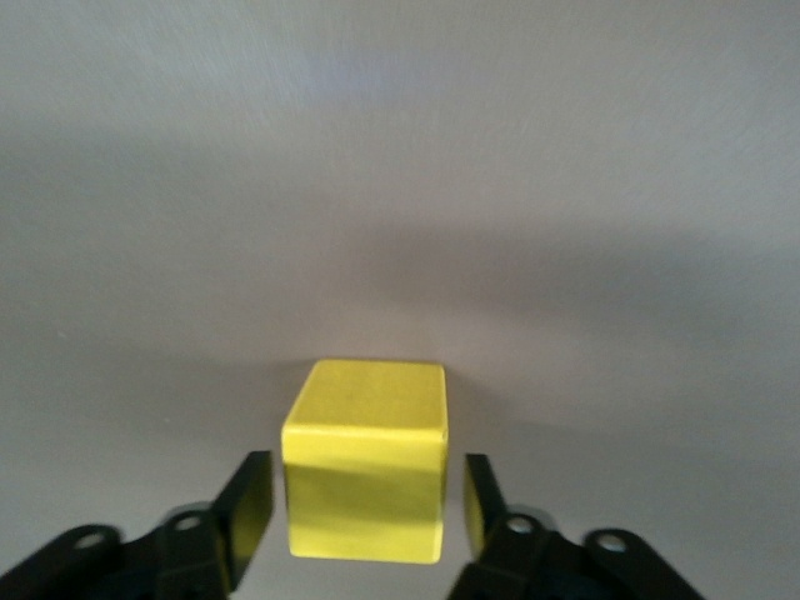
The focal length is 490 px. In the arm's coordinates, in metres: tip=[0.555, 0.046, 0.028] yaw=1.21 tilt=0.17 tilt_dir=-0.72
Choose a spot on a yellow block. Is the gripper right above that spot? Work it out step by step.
Yellow block: at (365, 460)
Where the gripper would land: (371, 478)
Error right in the picture ≈ 0.001 m
Error up in the picture ≈ 0.017 m
Picture right, in the arm's axes = (cos(yaw), sin(yaw)) = (cos(1.21), sin(1.21)) = (0.353, 0.936)
Picture up, in the arm's axes = (-sin(yaw), cos(yaw)) = (-0.936, 0.353)
Move = error right × picture right + error up × picture up = 0.001 × (0.353, 0.936) + 0.017 × (-0.936, 0.353) = (-0.016, 0.007) m
Goal = tip + move = (0.555, 0.046) + (-0.016, 0.007) = (0.539, 0.053) m
Length of the move = √((-0.016)² + 0.007²) = 0.017 m
Lined up (within 0.02 m)? 0.017 < 0.02, so yes
